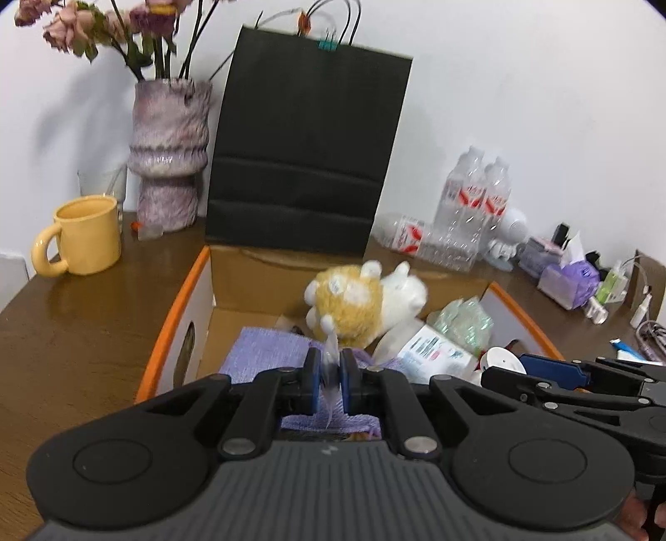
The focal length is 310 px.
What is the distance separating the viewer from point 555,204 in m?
0.635

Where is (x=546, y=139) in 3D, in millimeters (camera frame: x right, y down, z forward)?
(500, -324, 542)

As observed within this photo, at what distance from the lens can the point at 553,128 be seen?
1.734ft

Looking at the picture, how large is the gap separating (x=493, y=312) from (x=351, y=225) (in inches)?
9.77

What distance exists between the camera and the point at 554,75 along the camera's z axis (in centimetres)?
45.6

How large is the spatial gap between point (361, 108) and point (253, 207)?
0.211 metres

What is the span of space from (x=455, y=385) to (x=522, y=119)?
0.686 meters

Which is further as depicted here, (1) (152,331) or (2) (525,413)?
(1) (152,331)

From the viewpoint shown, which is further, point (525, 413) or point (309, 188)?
point (309, 188)

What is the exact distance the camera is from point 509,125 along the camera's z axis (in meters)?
0.525

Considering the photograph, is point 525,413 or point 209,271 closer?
point 525,413

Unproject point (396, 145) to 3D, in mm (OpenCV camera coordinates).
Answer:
(122, -249, 537)

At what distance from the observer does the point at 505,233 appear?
1.946 feet

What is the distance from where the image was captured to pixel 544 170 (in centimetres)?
58.4

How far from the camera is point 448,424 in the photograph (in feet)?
0.243

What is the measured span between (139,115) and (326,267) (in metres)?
0.355

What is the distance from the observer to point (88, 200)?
0.331 m
